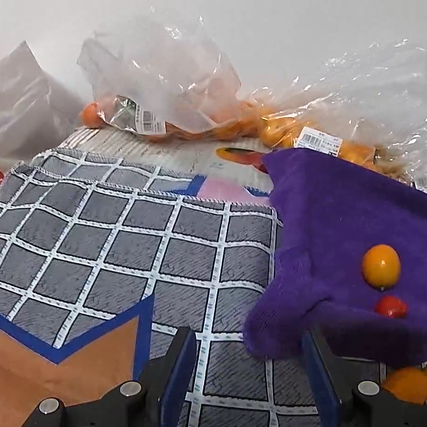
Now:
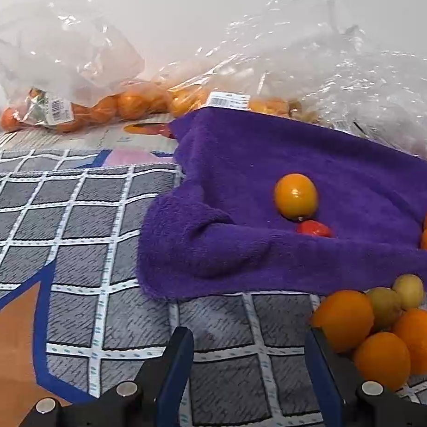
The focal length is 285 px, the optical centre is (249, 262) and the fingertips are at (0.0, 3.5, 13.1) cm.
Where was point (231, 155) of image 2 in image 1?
[324, 208]
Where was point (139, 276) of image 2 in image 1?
[246, 334]
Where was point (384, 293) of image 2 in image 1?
out of view
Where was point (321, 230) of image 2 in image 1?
[400, 308]
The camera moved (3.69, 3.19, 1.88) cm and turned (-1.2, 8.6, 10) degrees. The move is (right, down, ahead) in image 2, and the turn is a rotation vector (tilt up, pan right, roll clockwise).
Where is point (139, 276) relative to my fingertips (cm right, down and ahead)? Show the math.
In image 1: (246, 334)
Lens distortion: too large to triangulate
Depth ≈ 13.7 cm
Right of the camera ≈ -5.6 cm
Down from the camera ≈ 0.7 cm
From the fingertips = (right, down, depth) - fingertips = (-5.6, 0.7, 13.7) - (0.0, 3.5, 13.1) = (-5.6, -2.8, 0.6) cm
Is that point where the fingertips would close? no
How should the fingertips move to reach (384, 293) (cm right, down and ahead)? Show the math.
In image 1: out of view, so can't triangulate
Depth ≈ 15.3 cm
Right of the camera ≈ 7.9 cm
Down from the camera ≈ 1.8 cm
From the fingertips = (right, down, depth) - fingertips = (7.9, 1.8, 15.3) - (0.0, 3.5, 13.1) = (7.9, -1.7, 2.2) cm
Is that point where the fingertips would close? no
